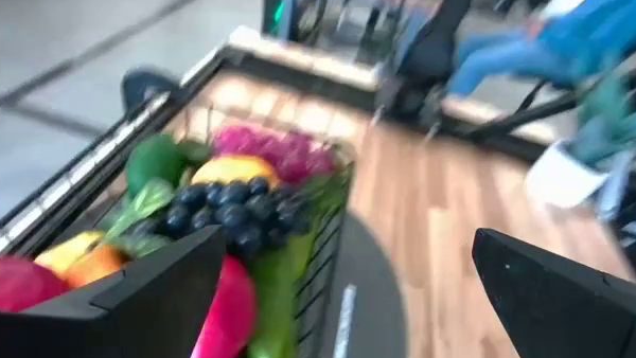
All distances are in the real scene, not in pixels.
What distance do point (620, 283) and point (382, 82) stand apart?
69.1 centimetres

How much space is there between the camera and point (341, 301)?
0.367 metres

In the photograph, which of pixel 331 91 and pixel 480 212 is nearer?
pixel 480 212

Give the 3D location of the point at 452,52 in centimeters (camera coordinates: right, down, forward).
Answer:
(21.4, -20.2, 54.2)

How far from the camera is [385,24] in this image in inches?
121.17

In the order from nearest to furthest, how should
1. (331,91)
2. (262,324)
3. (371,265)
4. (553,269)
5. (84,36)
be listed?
(553,269) → (262,324) → (371,265) → (331,91) → (84,36)

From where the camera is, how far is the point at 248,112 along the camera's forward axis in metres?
0.580

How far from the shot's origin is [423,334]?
361 millimetres

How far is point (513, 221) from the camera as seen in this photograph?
0.522 m

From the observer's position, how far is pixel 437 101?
65.1cm

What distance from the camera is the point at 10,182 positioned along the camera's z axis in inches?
53.49

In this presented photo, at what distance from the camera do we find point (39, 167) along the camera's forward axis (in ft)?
4.717

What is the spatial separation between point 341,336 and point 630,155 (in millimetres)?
571

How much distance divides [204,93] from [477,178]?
0.491 m

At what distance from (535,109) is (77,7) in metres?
3.095

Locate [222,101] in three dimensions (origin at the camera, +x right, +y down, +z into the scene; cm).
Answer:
(-16.2, -13.2, 58.7)

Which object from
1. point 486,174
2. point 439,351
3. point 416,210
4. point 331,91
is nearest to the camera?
point 439,351

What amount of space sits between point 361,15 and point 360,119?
2.767m

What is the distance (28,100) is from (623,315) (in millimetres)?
2281

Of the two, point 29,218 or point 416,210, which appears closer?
point 29,218

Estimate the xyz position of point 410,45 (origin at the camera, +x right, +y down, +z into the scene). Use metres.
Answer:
(0.155, -0.224, 0.572)

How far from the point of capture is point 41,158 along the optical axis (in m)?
1.478
